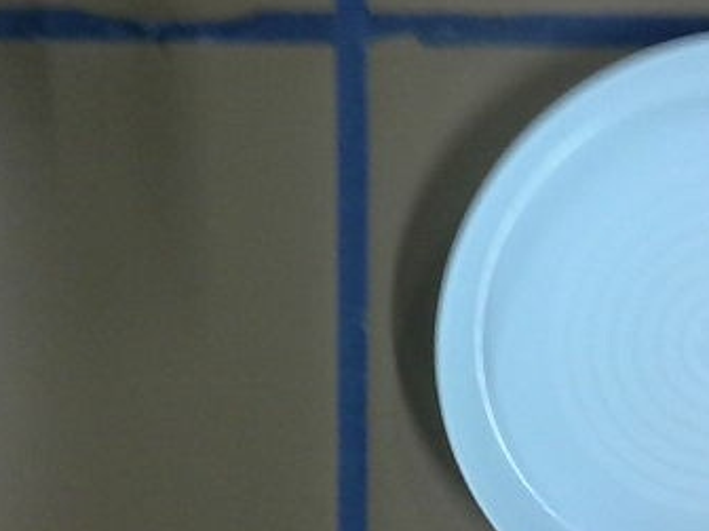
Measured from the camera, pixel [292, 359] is 12.6 inches away.
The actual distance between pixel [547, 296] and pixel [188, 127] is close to 4.9 inches.
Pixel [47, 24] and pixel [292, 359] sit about 5.2 inches from each other.
